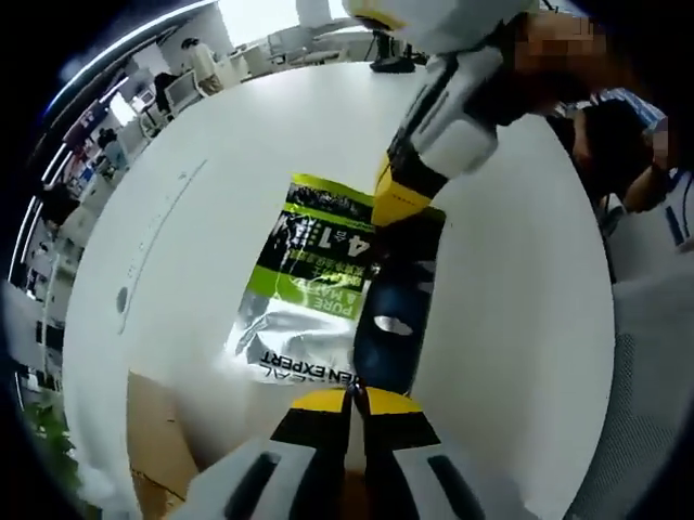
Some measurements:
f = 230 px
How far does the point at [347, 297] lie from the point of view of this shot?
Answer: Roughly 5.9 inches from the viewpoint.
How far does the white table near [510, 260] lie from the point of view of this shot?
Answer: Roughly 6.1 inches from the viewpoint.
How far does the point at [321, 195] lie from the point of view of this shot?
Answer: Roughly 6.3 inches from the viewpoint.
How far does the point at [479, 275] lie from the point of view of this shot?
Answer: Roughly 6.0 inches from the viewpoint.
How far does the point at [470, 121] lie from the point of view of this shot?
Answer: Roughly 2.6 inches from the viewpoint.
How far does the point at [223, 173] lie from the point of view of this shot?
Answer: Roughly 9.3 inches from the viewpoint.
